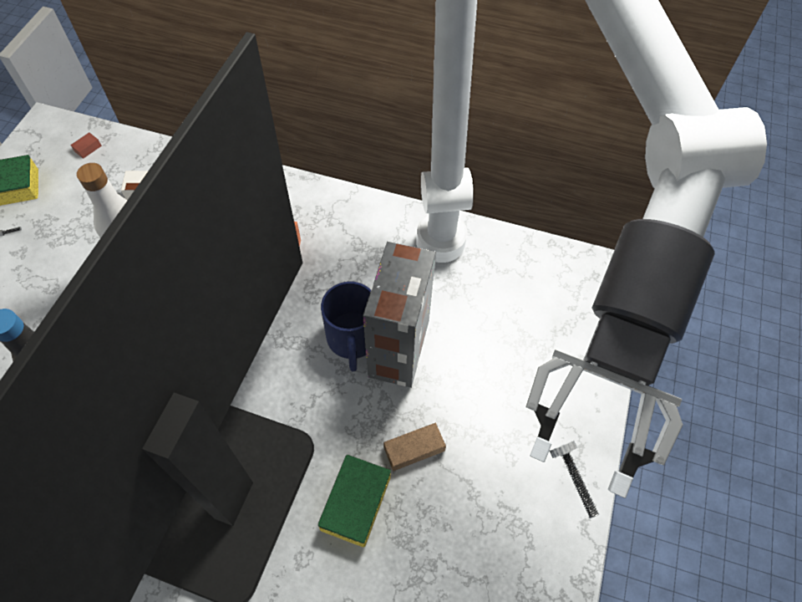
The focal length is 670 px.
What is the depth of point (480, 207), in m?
1.29
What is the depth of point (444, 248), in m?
0.98
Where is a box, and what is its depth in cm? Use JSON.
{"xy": [398, 313], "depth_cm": 76.4}
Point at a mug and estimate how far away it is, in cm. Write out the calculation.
Location: (346, 314)
Endpoints: (341, 356), (347, 282)
Span in pixels = √((347 - 341)² + (356 - 282)²) = 74 px
Actual span ≈ 10.1 cm
Distance = focal length · actual span / span in pixels = 670 · 10.1 / 74 = 91.4 cm
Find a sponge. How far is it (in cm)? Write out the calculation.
Location: (354, 501)
Endpoints: (340, 537), (368, 462)
Span in pixels = √((368 - 340)² + (537 - 462)²) = 80 px
Actual span ≈ 9.3 cm
Distance = focal length · actual span / span in pixels = 670 · 9.3 / 80 = 77.9 cm
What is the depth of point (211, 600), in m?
0.77
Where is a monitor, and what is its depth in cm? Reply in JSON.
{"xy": [135, 366], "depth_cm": 52.7}
